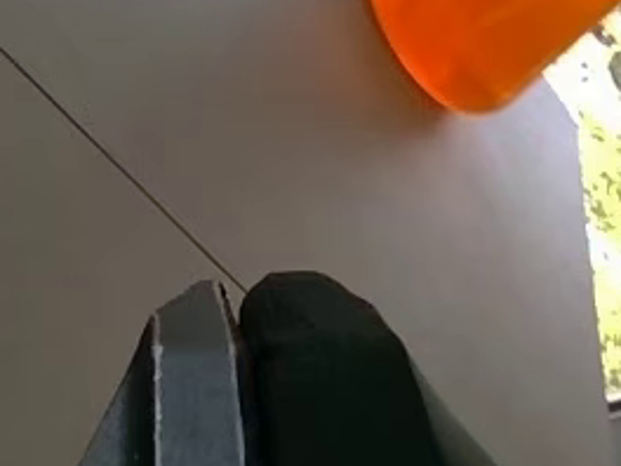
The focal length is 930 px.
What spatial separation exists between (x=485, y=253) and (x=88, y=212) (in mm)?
246

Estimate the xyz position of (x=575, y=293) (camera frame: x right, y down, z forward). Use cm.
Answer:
(13.0, 3.0, 49.1)

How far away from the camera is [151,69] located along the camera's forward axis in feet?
0.85

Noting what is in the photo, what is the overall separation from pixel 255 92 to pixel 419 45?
10.3cm

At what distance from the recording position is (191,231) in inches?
9.55

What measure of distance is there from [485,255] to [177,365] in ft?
1.18

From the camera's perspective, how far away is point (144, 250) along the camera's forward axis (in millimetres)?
223

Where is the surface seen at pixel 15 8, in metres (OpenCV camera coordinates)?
(-0.071, -0.055, 0.219)

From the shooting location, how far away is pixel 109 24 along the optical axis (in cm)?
25.1

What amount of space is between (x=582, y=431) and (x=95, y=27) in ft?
0.93

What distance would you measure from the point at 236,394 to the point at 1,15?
0.560ft

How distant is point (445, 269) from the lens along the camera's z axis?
37.9cm

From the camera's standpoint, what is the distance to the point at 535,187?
51.3cm

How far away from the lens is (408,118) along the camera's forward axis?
1.365ft

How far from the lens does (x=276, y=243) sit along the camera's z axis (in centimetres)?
27.7

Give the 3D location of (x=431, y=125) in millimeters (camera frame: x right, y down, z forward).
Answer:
(53, -48, 433)

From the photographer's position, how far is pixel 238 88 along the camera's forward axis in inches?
11.86

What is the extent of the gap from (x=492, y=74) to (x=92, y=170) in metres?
0.22
